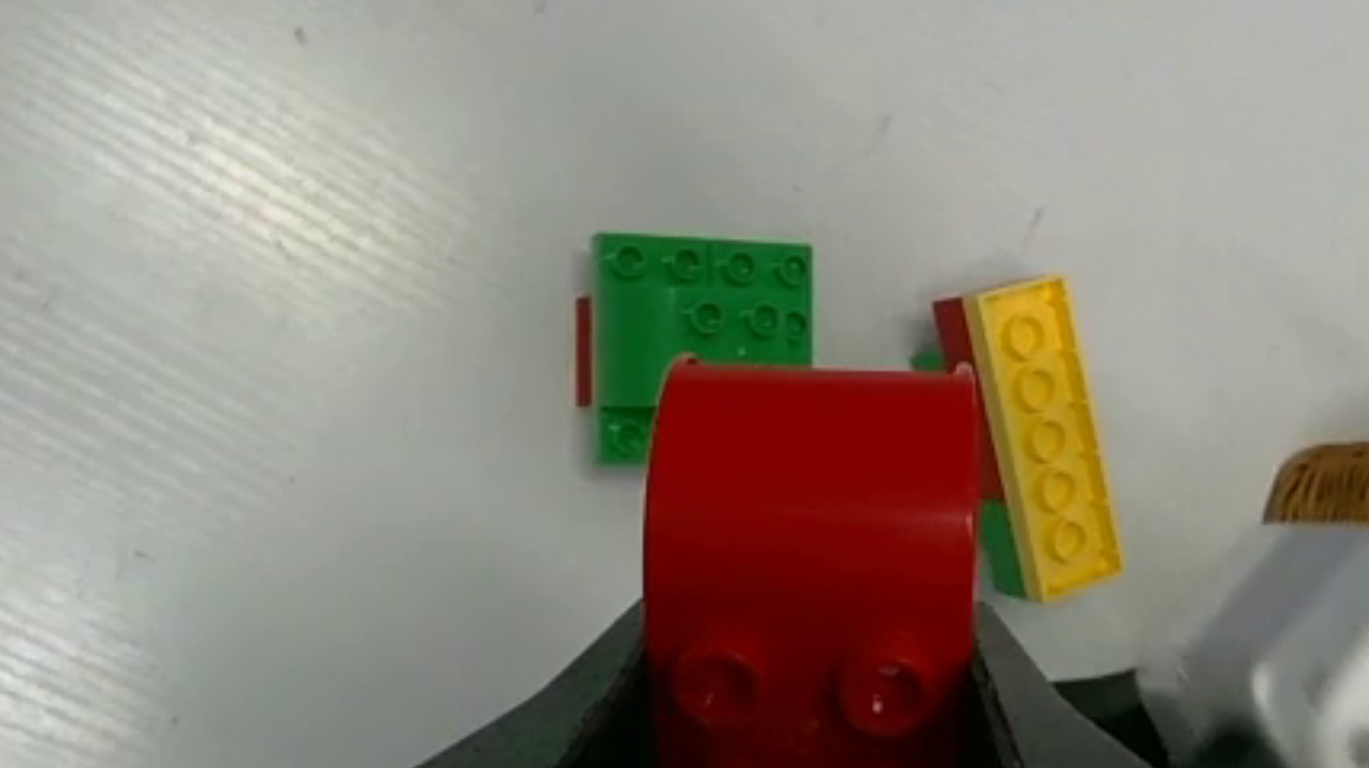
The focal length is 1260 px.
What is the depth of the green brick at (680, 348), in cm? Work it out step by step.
Actual size ≈ 6.3 cm
Opposite edges: (596, 348), (810, 348)
Apparent size = 810 − 596 = 214 px
Depth = focal length × actual size / apparent size = 1260 × 6.3 / 214 = 37.1 cm
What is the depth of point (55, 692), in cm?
31.4
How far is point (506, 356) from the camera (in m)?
0.359
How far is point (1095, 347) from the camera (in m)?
0.444
